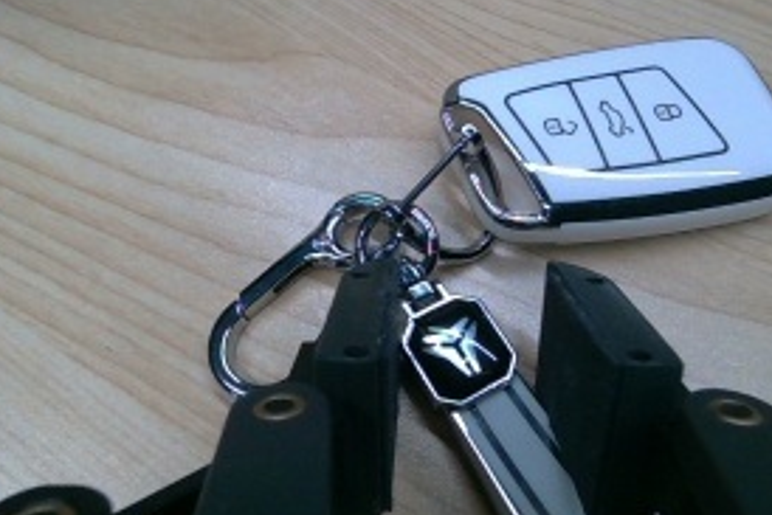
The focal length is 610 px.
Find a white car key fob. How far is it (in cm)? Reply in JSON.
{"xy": [640, 136], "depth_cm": 11.5}
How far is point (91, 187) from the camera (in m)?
0.126
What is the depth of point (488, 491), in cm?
9.6
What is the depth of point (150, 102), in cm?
13.6
